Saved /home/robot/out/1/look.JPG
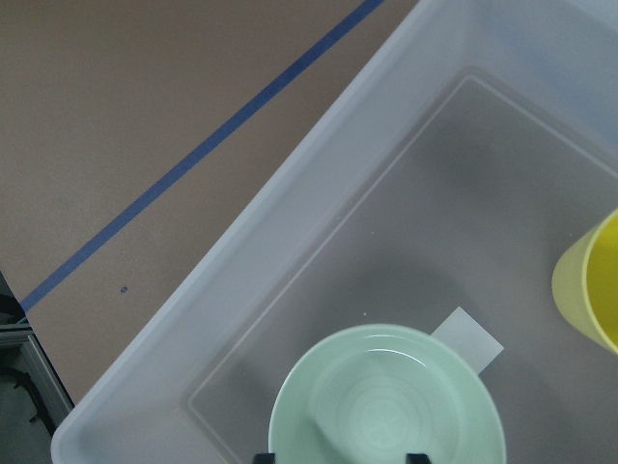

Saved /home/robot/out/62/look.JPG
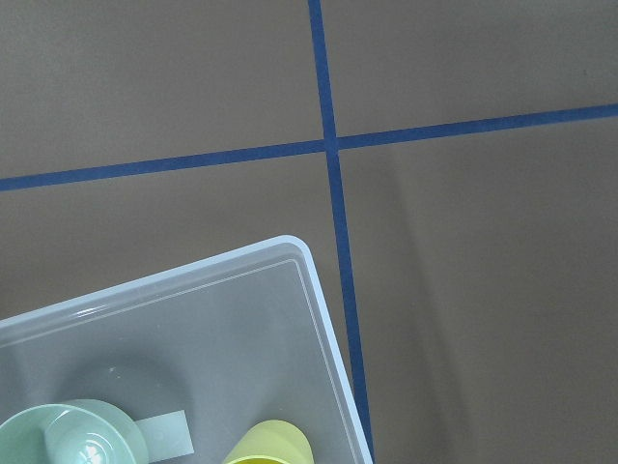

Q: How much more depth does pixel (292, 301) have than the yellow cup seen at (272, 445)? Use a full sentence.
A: Subtracting the depth of the yellow cup seen at (272, 445) from that of pixel (292, 301) gives 6.3 centimeters.
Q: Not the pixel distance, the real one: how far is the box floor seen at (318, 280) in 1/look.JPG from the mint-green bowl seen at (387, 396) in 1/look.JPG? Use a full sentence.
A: As the crow flies, the box floor seen at (318, 280) in 1/look.JPG to the mint-green bowl seen at (387, 396) in 1/look.JPG is 8.2 centimeters.
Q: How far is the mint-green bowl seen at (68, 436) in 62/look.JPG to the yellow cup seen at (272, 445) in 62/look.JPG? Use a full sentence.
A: The mint-green bowl seen at (68, 436) in 62/look.JPG and the yellow cup seen at (272, 445) in 62/look.JPG are 18.0 centimeters apart.
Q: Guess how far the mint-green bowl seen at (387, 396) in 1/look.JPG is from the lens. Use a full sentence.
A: The mint-green bowl seen at (387, 396) in 1/look.JPG appears at a camera distance of 26.1 centimeters.
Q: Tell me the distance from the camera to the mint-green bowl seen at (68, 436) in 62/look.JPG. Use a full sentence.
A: The mint-green bowl seen at (68, 436) in 62/look.JPG has a depth from the camera of 35.2 centimeters.
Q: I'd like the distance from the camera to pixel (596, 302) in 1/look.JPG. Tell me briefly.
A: Measured from the camera, pixel (596, 302) in 1/look.JPG is 25.5 centimeters away.
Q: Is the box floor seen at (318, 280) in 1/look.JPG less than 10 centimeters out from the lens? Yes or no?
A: no
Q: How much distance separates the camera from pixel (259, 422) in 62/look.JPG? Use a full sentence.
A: Looking through the camera, pixel (259, 422) in 62/look.JPG is about 34.9 centimeters away.
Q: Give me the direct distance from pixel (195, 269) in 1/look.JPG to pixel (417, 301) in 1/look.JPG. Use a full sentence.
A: The distance of pixel (195, 269) in 1/look.JPG from pixel (417, 301) in 1/look.JPG is about 14.2 centimeters.
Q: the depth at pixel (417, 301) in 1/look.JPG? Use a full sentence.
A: Looking through the camera, pixel (417, 301) in 1/look.JPG is about 27.8 centimeters away.
